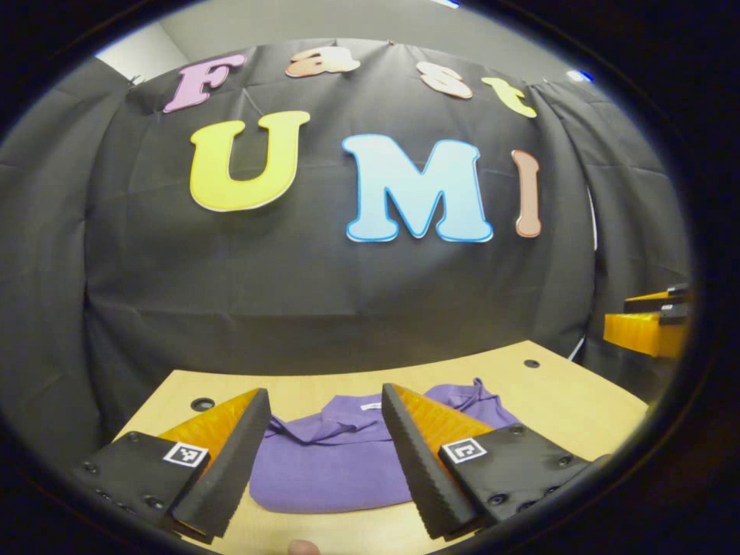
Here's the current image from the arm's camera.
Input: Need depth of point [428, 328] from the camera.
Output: 63.9 centimeters
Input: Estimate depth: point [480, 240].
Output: 61.1 centimeters
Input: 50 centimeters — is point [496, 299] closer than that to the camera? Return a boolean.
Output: false
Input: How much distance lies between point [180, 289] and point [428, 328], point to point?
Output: 67.0 centimeters
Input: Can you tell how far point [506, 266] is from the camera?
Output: 64.7 centimeters
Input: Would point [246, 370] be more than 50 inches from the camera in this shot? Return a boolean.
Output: false
